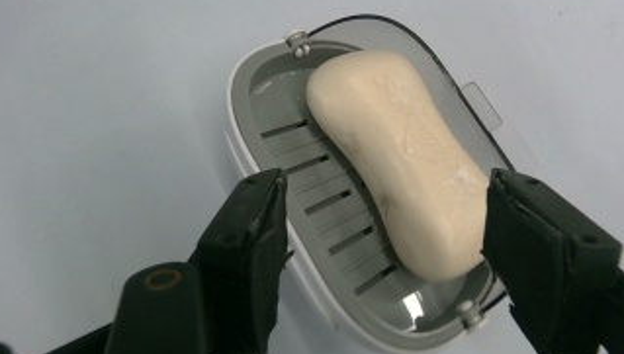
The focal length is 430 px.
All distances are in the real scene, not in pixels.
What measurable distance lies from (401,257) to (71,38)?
0.197m

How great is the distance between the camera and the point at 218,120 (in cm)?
21.4

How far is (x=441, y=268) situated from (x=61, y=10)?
8.90 inches

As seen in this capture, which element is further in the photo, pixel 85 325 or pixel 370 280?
pixel 85 325

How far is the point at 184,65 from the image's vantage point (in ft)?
0.728

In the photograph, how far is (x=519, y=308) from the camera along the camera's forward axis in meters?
0.081

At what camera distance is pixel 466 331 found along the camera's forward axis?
0.147 metres

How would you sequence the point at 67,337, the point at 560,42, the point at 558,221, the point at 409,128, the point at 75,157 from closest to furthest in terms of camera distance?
the point at 558,221 < the point at 409,128 < the point at 67,337 < the point at 75,157 < the point at 560,42

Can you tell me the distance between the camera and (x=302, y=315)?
0.189 metres

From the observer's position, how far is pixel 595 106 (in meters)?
0.220

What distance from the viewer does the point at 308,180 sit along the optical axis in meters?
0.163

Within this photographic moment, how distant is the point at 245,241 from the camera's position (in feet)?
0.240

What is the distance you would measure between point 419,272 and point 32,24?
8.87 inches

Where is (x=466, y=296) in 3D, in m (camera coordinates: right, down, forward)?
(0.057, 0.044, 0.151)

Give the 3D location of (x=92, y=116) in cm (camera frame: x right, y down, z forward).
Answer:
(-10.5, -2.9, 21.5)

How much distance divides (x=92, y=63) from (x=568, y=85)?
251 mm

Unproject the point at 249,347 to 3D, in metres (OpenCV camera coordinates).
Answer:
(-0.011, 0.030, 0.075)

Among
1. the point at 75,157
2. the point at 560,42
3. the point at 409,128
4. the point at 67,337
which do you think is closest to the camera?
the point at 409,128

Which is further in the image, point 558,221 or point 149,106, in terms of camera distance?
point 149,106

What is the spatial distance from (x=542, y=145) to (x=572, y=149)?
16mm

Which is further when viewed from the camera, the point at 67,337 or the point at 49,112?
the point at 49,112

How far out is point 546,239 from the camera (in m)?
0.071

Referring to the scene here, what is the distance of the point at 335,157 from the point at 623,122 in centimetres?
17.0
